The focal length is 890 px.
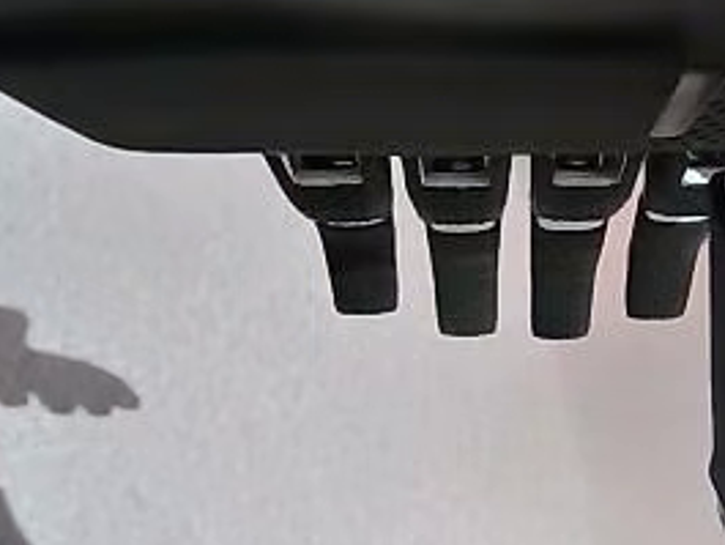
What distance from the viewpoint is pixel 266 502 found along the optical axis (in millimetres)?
684

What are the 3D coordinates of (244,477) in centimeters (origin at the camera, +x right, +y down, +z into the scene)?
(-8.5, 15.4, 67.8)

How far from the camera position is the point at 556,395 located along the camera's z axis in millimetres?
893

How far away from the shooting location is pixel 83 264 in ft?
2.158

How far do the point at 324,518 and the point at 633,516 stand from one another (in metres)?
0.385

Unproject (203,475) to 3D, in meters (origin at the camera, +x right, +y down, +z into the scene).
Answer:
(-0.111, 0.147, 0.660)

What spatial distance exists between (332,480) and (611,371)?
381mm

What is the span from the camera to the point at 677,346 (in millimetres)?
1024

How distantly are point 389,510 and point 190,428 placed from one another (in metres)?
0.186

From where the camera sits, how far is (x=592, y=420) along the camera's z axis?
91.5cm

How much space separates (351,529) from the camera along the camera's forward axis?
2.362 feet

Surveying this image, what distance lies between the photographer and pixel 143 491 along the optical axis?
0.636m

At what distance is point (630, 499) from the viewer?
0.917m

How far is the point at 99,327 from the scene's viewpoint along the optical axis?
2.132 ft

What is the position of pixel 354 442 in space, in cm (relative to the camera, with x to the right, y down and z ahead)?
(-0.6, 14.1, 74.2)
